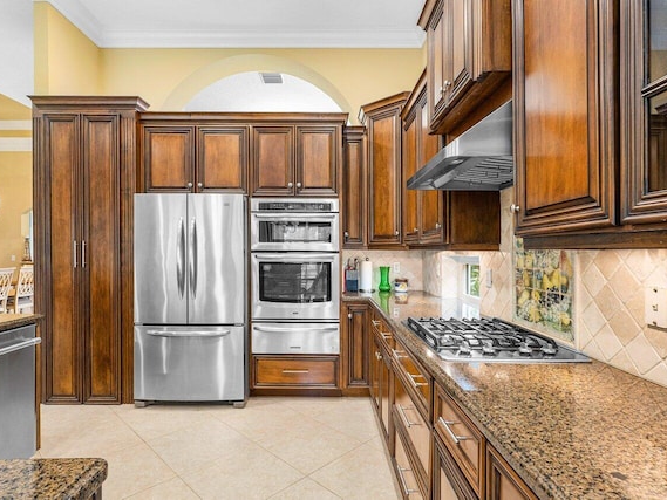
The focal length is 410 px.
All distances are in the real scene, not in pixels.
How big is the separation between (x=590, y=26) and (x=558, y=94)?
18 cm

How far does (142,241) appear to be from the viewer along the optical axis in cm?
336

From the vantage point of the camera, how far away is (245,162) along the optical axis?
3.56 metres

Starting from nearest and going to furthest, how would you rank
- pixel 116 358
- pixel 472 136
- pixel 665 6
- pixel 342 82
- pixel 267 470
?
pixel 665 6
pixel 472 136
pixel 267 470
pixel 116 358
pixel 342 82

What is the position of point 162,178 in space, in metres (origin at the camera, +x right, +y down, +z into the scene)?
(-1.48, -0.62, 3.53)

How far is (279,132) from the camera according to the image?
11.8ft

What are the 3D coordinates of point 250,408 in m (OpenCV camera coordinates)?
(-0.68, 1.29, 3.36)

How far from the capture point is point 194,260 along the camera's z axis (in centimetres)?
336

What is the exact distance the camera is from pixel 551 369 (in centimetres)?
141

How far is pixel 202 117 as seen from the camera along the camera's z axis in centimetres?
353

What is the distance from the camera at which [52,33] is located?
135 inches

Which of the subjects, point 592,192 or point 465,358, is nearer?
point 592,192

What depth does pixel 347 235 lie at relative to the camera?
3.76 meters

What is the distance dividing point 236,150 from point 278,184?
468 mm

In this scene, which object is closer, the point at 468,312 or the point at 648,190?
the point at 648,190

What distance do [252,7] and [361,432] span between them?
358 centimetres

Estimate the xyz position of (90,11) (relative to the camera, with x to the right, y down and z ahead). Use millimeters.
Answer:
(-2167, -2134, 3631)

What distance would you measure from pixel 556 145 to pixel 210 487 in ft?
7.65

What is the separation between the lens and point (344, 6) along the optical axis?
359 centimetres

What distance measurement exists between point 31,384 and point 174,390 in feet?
3.56

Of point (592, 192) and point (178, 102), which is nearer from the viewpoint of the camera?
point (592, 192)

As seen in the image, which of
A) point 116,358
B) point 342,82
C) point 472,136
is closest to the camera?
point 472,136

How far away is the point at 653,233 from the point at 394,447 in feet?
6.26
